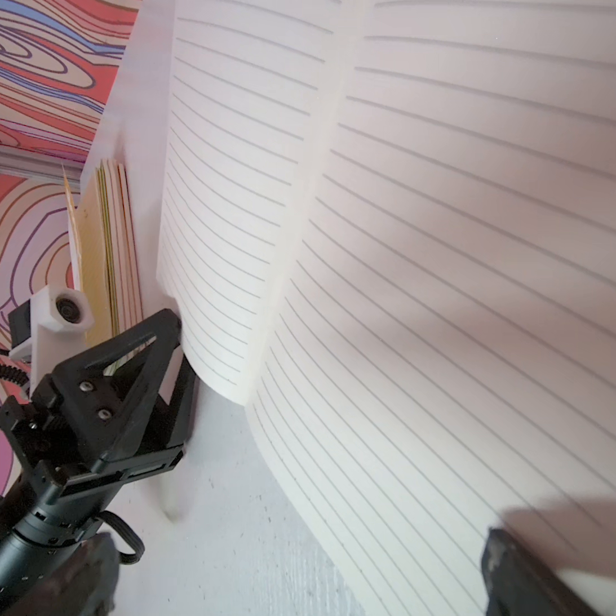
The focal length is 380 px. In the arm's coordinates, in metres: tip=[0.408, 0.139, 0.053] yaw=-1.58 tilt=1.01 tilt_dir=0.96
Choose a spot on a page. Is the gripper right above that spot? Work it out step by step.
Page: pixel (541, 234)
Going straight down, the gripper lands at: (412, 513)
Error right in the picture ≈ 0.041 m
Error up in the picture ≈ 0.073 m
Picture right, in the arm's axes = (cos(yaw), sin(yaw)) = (cos(-1.58), sin(-1.58)) = (-0.009, -1.000)
Picture up, in the arm's axes = (-sin(yaw), cos(yaw)) = (1.000, -0.009)
Move = error right · picture right + error up · picture up = 0.041 · (-0.009, -1.000) + 0.073 · (1.000, -0.009) = (0.073, -0.042) m
New position = tip + move = (0.408, 0.139) + (0.073, -0.042) = (0.481, 0.097) m
Length of the move = √(0.073² + (-0.042)²) = 0.084 m
Lined up (within 0.02 m)? 0.084 ≥ 0.02, so no
